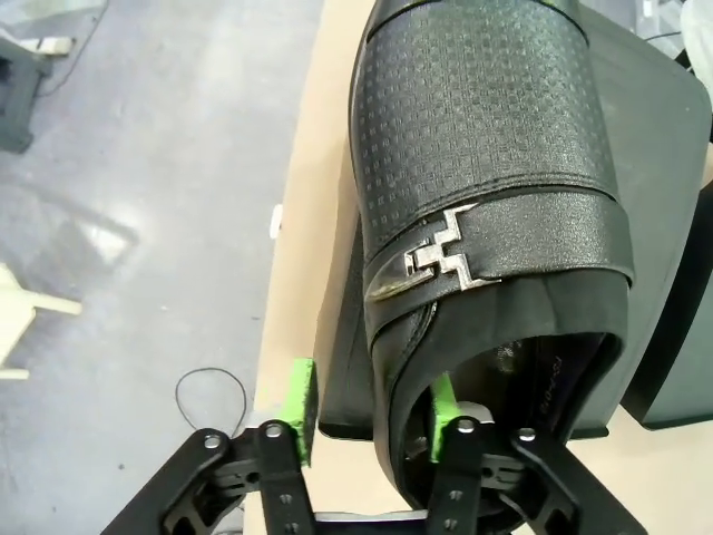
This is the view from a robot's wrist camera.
Pixel <349, 265> has a depth from the camera of 18.6 centimeters.
From where the picture was taken, the shoe near <480, 167> is about 10.6 centimeters away.
Relative to the camera, pixel <525, 50> sits at a depth of 10.8 centimeters.
The scene depth at pixel <50, 237> is 101.8 centimeters.
Looking through the camera, pixel <48, 337> is about 104.5 centimeters away.
The camera is separated from pixel <70, 365> by 106.3 centimeters.
